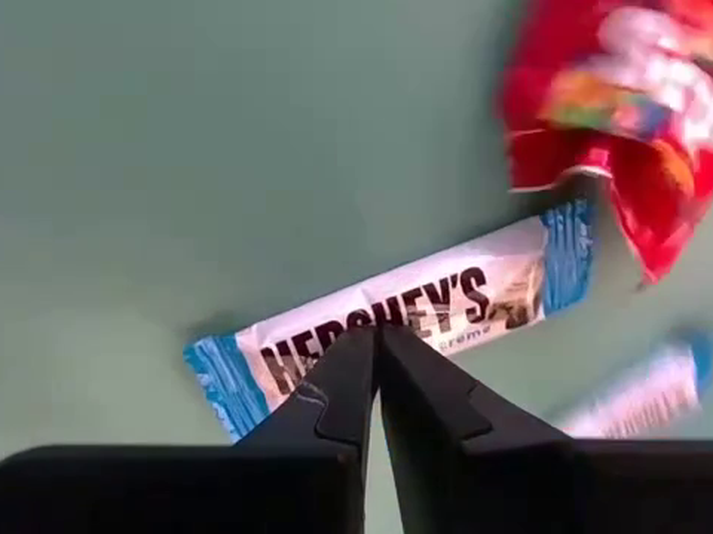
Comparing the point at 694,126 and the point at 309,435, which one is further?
the point at 694,126

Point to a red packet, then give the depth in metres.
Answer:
(648, 89), 0.090 metres

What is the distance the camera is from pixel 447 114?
0.290ft

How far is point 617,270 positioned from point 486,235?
42mm

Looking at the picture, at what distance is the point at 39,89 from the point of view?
0.07 metres

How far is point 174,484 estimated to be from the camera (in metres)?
0.03

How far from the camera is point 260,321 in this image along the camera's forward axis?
100mm

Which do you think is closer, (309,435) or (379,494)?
(309,435)

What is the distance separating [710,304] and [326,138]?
4.94 inches

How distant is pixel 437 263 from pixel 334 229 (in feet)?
0.08

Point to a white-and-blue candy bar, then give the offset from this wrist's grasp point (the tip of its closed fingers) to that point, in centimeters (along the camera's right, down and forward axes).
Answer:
(486, 278), offset (2.3, -1.7, 0.2)

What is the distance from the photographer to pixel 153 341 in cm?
9.6

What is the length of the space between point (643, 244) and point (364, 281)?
0.06 meters

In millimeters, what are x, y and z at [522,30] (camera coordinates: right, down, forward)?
(28, -41, 84)

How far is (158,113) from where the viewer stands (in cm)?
7.4

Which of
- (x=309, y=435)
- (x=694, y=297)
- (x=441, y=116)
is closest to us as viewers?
(x=309, y=435)

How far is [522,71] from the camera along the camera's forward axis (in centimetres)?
8.8

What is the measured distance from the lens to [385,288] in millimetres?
105

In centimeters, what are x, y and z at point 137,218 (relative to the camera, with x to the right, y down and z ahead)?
(-3.8, -0.8, 8.2)
